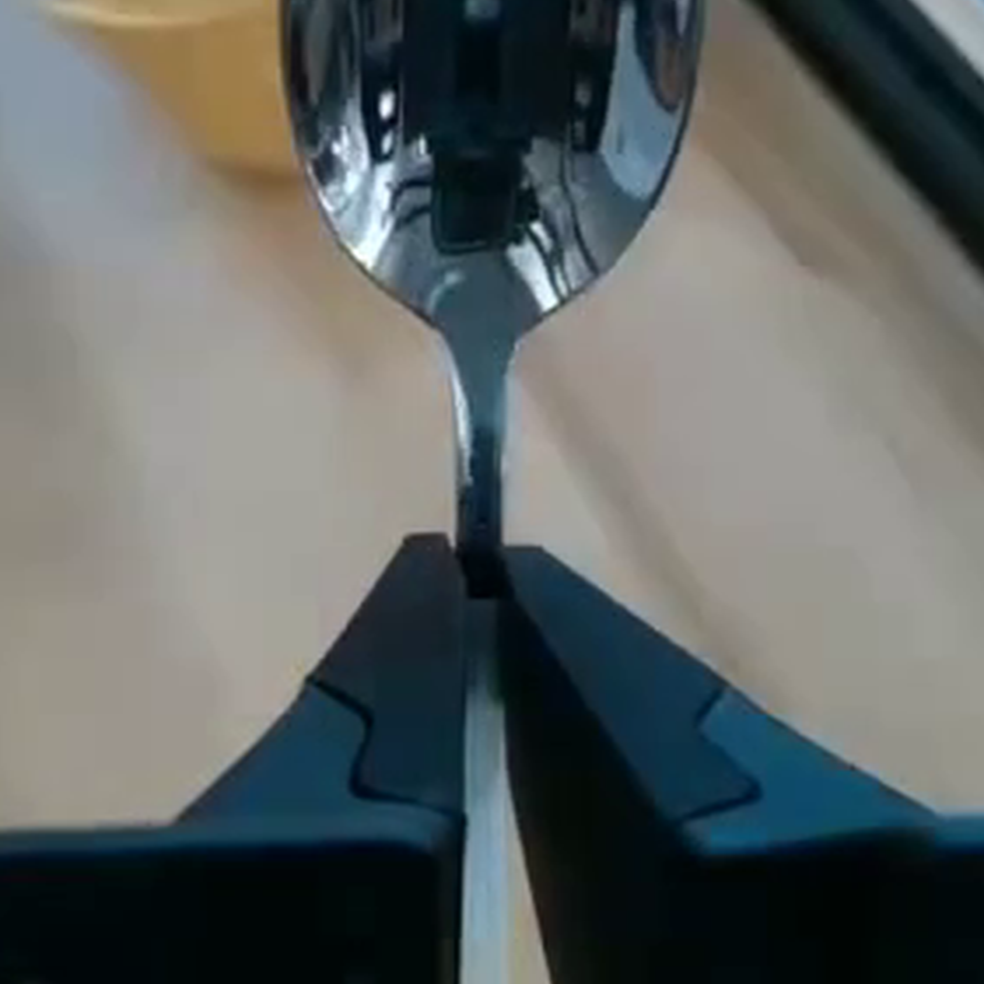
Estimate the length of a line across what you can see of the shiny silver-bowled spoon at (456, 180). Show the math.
Actual span ≈ 3.2 cm
Opposite edges: (313, 180), (663, 180)
Apparent span = 663 - 313 = 350 px
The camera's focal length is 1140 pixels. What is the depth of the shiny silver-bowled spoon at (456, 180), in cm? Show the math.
Depth = focal length * actual span / apparent span = 1140 * 3.2 / 350 = 10.4 cm
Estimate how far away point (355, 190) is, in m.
0.102
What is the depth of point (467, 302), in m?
0.101
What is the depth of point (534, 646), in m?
0.083
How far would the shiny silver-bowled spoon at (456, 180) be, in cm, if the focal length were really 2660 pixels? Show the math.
Depth = focal length * actual span / apparent span = 2660 * 3.2 / 350 = 24.3 cm
